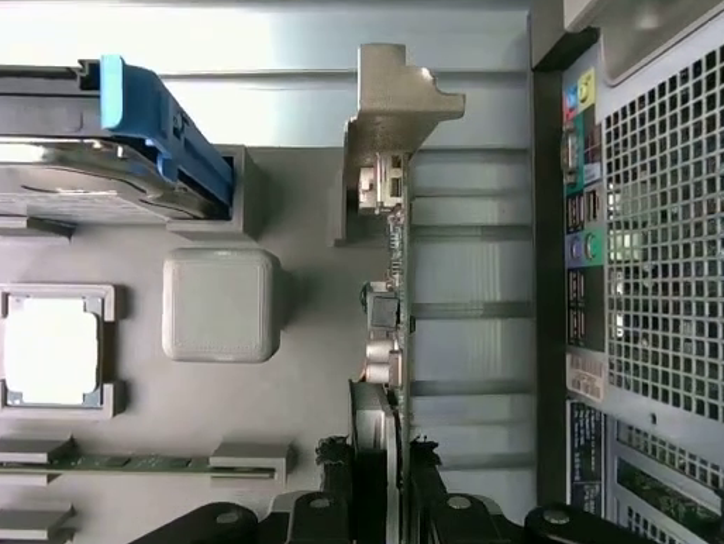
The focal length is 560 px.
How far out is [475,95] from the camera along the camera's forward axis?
289 millimetres

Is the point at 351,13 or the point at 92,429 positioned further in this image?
the point at 351,13

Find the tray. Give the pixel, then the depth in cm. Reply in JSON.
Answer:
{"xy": [304, 207], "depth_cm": 28.0}

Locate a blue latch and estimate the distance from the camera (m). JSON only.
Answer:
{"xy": [159, 124], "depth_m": 0.135}

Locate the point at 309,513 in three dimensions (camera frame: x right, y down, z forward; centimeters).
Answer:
(-1.0, 4.5, 10.1)

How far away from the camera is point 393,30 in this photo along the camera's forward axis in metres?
0.290

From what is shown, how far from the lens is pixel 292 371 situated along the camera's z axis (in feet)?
0.909

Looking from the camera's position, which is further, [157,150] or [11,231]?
[11,231]

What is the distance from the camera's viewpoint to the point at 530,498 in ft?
0.929

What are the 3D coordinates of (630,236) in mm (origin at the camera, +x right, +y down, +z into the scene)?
(103, -14, 215)

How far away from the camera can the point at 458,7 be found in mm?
290

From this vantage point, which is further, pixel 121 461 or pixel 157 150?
pixel 121 461

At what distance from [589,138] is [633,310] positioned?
0.081 meters

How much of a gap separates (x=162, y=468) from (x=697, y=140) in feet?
0.822

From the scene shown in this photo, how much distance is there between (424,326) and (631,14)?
0.162 meters

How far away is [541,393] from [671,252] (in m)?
0.107

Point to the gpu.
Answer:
(382, 323)

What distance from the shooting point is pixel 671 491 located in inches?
7.58

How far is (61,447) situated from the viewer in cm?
25.8

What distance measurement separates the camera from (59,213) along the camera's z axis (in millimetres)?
226
